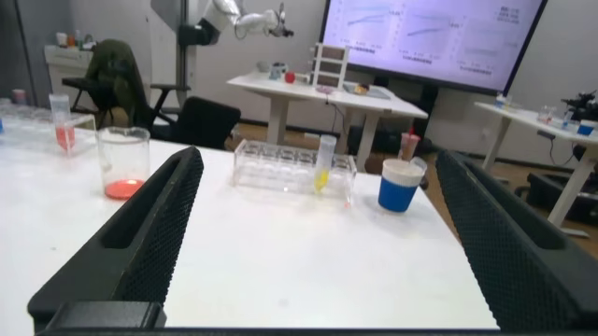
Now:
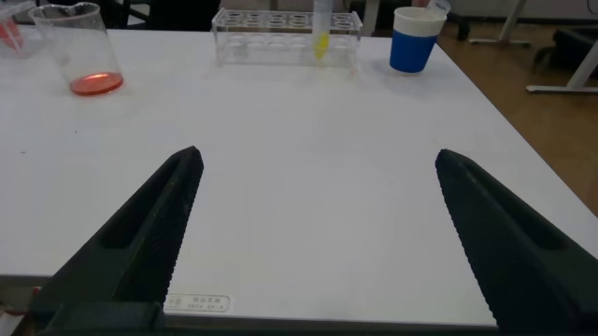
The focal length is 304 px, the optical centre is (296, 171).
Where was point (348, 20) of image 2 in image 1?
[346, 163]
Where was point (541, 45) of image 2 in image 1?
[518, 184]
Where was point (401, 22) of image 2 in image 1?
[388, 172]
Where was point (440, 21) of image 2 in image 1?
[419, 176]
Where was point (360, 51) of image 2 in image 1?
[354, 187]
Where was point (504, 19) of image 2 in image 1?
[483, 156]
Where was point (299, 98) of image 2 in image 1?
[298, 224]
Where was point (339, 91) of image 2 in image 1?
[333, 221]
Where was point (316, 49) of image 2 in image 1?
[316, 184]
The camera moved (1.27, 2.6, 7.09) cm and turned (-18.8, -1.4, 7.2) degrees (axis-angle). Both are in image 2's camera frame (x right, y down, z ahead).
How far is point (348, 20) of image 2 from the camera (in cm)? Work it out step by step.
Same point in image 1: (346, 163)
Lens distortion: small
Corrected for the turn = (346, 163) rotated by (18.8, 1.4, -7.2) degrees = (349, 51)
Shift in y = 51 − 20 = 31 px
Pixels from centre = 51 − 171 = -120 px
Depth = (focal length × move down − pixels from centre × move ahead) / shift = (304 × 2.6 − (-120) × 7.09) / 31 = (790.4 − (-850.8)) / 31 = 1641.2 / 31 = 52.9 cm
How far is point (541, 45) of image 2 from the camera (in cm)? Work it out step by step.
Same point in image 1: (518, 184)
Lens distortion: small
Corrected for the turn = (518, 184) rotated by (18.8, 1.4, -7.2) degrees = (536, 50)
Shift in x = 536 − 541 = -5 px, too small to triangulate
Depth by eye ≈ 268.1 cm
